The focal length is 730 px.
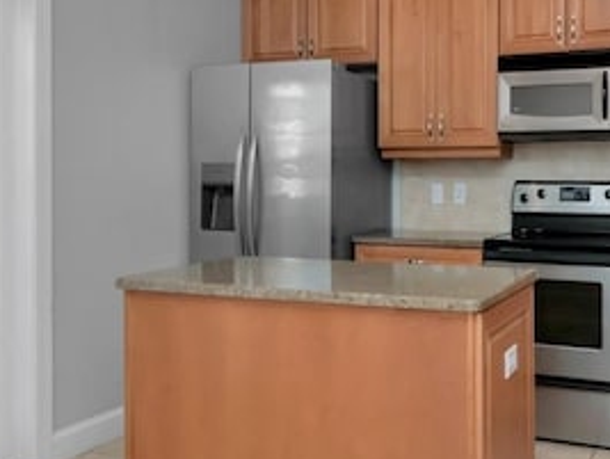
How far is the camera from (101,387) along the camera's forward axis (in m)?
3.62

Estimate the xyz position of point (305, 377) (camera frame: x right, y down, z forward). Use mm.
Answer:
(14, 395, 2023)

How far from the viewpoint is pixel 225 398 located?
2156mm

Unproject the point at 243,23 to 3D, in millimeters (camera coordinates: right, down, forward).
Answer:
(-342, -1224, 4375)

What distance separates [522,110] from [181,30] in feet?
5.99

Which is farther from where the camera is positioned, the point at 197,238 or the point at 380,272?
the point at 197,238

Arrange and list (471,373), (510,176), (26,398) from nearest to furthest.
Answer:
(471,373), (26,398), (510,176)

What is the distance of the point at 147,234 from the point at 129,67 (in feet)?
2.67

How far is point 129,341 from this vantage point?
2.30m

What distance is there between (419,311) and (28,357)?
81.0 inches

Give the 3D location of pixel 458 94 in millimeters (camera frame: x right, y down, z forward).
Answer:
(813, -714, 3725)

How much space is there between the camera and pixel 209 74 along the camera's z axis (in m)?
3.88

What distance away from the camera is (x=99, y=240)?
11.7 ft

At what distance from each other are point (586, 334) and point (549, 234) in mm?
718

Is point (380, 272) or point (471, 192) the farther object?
point (471, 192)

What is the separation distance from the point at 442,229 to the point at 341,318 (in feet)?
7.63

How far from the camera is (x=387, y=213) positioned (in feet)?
13.9

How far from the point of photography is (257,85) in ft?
12.3

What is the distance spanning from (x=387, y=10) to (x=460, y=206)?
118cm

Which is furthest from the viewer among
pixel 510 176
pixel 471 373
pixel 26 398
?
pixel 510 176

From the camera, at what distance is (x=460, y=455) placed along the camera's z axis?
1.81m

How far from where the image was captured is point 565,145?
3745 mm

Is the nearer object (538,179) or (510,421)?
(510,421)
